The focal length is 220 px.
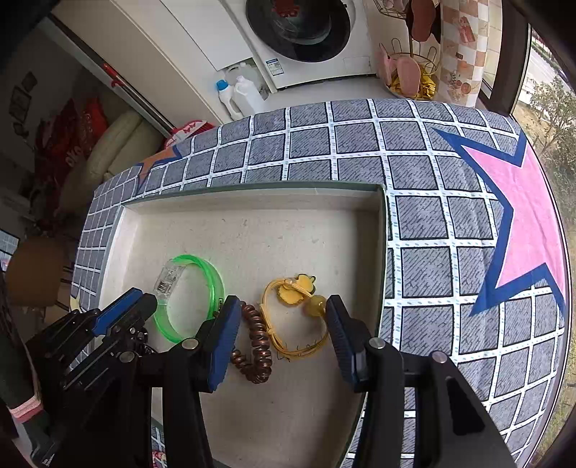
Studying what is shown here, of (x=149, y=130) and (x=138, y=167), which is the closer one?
(x=138, y=167)

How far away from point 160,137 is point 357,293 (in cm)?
145.4

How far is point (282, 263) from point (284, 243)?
1.5cm

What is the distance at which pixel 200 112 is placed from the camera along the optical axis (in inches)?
36.08

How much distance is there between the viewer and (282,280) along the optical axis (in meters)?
0.143

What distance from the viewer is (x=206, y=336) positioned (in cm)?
8.3

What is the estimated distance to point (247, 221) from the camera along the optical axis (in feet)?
0.599

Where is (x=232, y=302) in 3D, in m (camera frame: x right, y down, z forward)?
(-0.026, 0.030, 0.111)

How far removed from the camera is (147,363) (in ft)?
0.219

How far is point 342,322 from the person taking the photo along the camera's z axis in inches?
3.54

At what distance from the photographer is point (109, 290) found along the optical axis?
0.213 m

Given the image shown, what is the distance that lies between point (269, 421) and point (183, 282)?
140 mm

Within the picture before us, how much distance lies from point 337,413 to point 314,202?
0.148 metres

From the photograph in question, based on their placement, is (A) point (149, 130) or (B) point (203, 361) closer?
(B) point (203, 361)

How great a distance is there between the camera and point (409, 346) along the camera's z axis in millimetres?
114

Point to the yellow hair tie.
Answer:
[291,320]

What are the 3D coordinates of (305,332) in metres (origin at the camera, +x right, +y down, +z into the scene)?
(0.015, 0.057, 0.138)

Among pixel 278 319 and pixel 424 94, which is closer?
pixel 278 319
